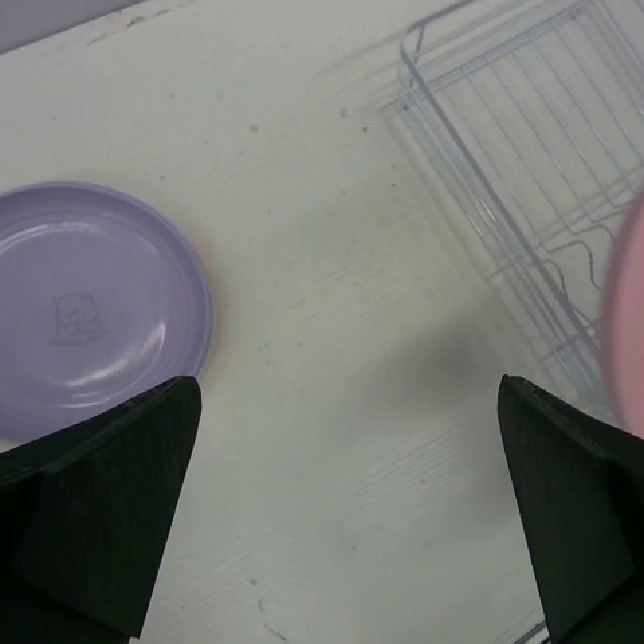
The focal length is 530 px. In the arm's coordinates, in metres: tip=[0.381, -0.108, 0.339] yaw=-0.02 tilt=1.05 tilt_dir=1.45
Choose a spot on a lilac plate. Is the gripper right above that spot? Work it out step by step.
Lilac plate: at (73, 302)
Spot straight below the gripper: (297, 405)
Gap right in the picture ≈ -0.183 m
Gap up in the picture ≈ 0.080 m
Picture right, in the arm's axes = (cos(yaw), sin(yaw)) = (cos(-0.02), sin(-0.02)) = (1.000, -0.020)
Picture up, in the arm's axes = (-sin(yaw), cos(yaw)) = (0.020, 1.000)
Move = gap right * picture right + gap up * picture up = -0.183 * (1.000, -0.020) + 0.080 * (0.020, 1.000) = (-0.181, 0.084) m
Goal = tip + move = (0.381, -0.108) + (-0.181, 0.084) = (0.200, -0.024) m
Distance to move = sqrt((-0.181)^2 + 0.084^2) = 0.200 m
Lined up (within 0.02 m)? 0.200 >= 0.02, so no
